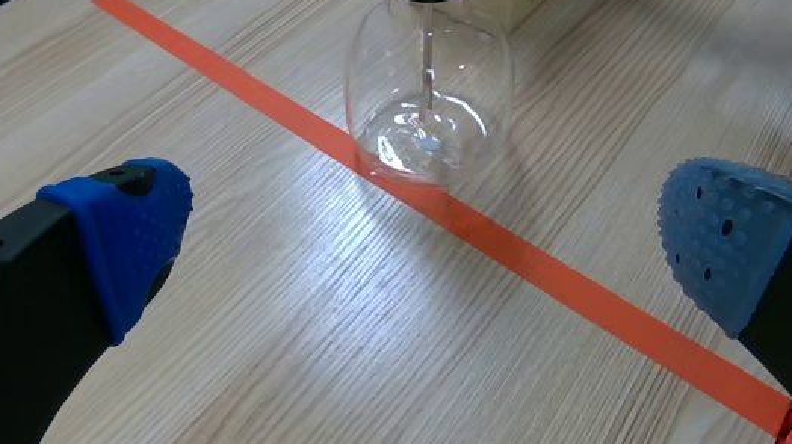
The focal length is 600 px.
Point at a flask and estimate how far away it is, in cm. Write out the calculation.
Pixel: (430, 68)
Opposite edges: (362, 24), (504, 35)
Size in the image = √((504 − 362)² + (35 − 24)²) = 142 px
Actual size ≈ 7.4 cm
Distance from the camera = focal length × actual size / size in the image = 600 × 7.4 / 142 = 31.3 cm
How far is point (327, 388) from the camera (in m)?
0.278
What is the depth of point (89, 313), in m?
0.088
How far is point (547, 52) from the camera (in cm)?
40.9
